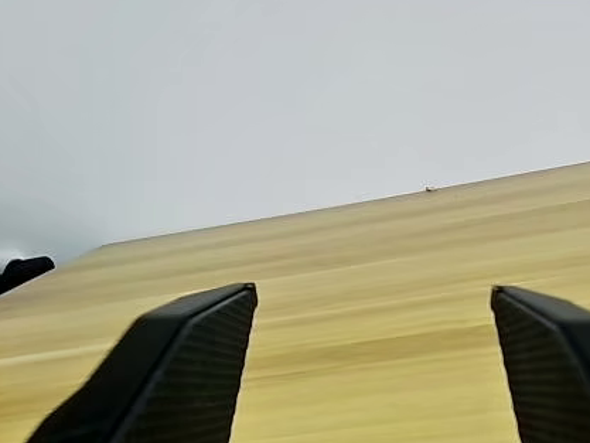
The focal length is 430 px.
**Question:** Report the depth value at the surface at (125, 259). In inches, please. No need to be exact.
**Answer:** 29in

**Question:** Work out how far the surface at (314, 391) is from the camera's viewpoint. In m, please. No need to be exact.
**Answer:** 0.28m

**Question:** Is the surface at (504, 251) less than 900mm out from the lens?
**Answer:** Yes

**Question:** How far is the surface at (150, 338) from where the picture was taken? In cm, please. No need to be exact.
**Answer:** 7cm

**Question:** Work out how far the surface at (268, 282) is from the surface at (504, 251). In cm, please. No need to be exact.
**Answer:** 26cm

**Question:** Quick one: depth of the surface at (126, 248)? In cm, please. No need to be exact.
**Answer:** 81cm

